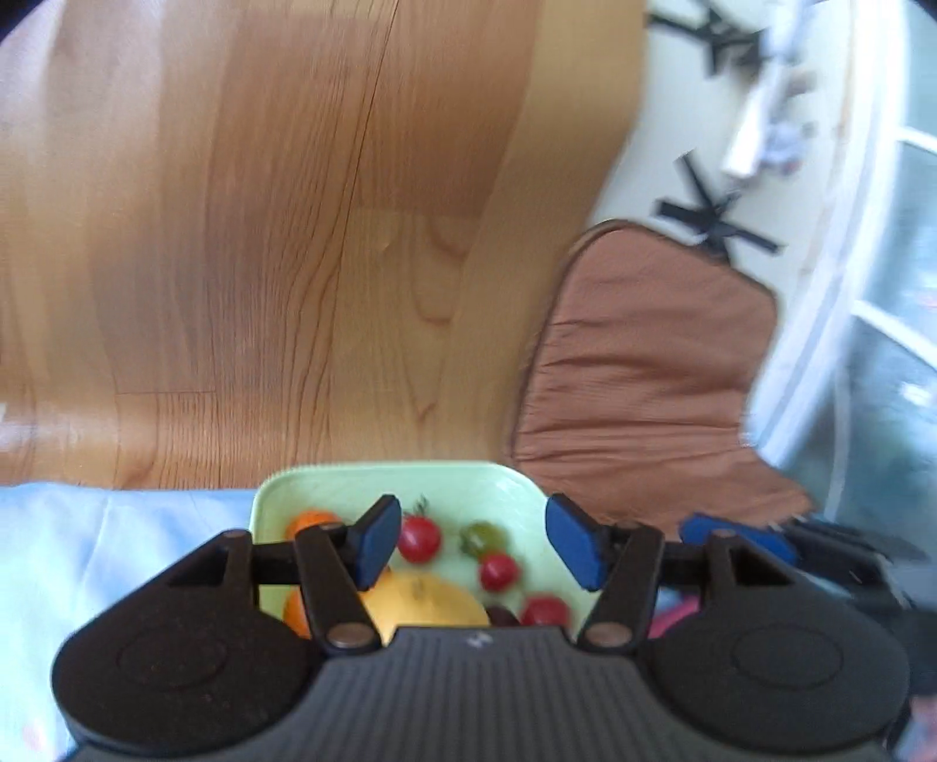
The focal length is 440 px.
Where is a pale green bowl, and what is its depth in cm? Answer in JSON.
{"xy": [516, 487], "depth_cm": 27.2}
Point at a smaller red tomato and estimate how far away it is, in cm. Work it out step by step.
Position in the image: (499, 572)
Opposite edges: (480, 583), (515, 560)
Apparent span = sqrt((515 - 480)^2 + (583 - 560)^2) = 42 px
Real span ≈ 2.4 cm
Depth = focal length * real span / apparent span = 440 * 2.4 / 42 = 25.1 cm
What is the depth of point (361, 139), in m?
0.21
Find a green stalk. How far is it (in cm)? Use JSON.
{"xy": [421, 507], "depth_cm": 26.6}
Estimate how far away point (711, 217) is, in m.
0.35
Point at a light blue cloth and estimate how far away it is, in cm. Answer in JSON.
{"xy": [118, 528], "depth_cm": 19.9}
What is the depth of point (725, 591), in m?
0.06
